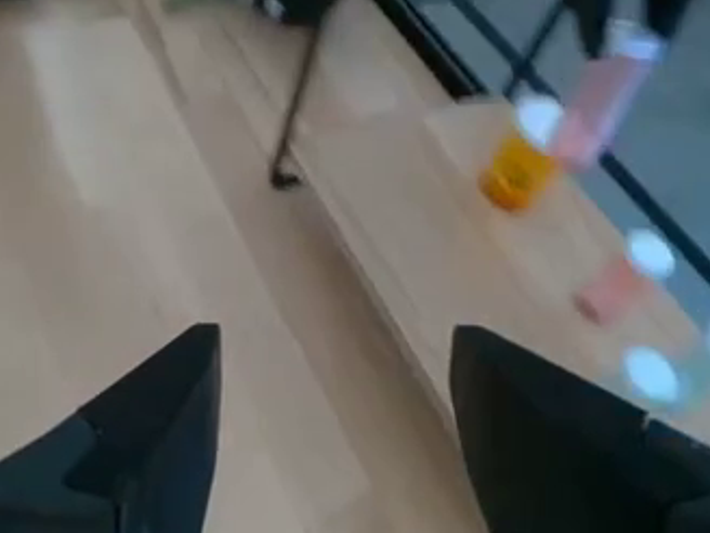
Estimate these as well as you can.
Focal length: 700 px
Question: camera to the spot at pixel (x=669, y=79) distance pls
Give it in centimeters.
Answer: about 237.5 cm

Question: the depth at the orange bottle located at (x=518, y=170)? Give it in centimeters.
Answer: about 47.3 cm

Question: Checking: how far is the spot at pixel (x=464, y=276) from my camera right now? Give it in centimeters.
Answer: about 45.1 cm

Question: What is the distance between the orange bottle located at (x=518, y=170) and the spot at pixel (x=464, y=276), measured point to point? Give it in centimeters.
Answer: about 8.2 cm

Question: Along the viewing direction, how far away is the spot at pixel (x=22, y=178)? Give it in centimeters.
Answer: about 44.6 cm

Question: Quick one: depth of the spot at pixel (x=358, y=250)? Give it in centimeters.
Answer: about 43.8 cm

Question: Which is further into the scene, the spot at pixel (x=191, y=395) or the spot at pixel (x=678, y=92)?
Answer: the spot at pixel (x=678, y=92)

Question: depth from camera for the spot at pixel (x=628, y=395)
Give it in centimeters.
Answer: about 36.7 cm

